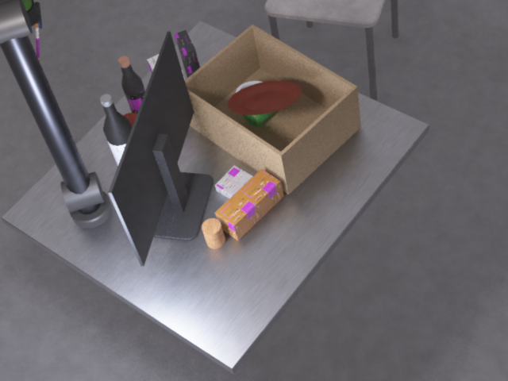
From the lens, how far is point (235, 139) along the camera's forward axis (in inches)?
105.13

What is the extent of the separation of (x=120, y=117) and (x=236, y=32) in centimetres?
180.1

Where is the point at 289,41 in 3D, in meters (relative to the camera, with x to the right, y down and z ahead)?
(0.153, -0.644, 4.234)

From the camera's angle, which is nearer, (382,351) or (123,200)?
(123,200)

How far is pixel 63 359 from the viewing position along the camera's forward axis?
346.4 cm

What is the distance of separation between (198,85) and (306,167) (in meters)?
0.40

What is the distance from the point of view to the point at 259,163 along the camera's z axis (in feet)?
8.74

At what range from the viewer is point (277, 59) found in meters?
2.83

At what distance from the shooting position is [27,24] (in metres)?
2.19

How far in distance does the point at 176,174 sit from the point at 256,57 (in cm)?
53.2

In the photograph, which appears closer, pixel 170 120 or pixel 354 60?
pixel 170 120

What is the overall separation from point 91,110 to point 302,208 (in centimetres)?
178.5

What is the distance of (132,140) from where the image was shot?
2.31 meters

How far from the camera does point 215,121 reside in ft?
8.82

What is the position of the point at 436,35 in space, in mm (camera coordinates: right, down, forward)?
(770, -656, 4132)

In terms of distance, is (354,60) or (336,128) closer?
(336,128)

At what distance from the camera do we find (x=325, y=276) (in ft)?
11.52
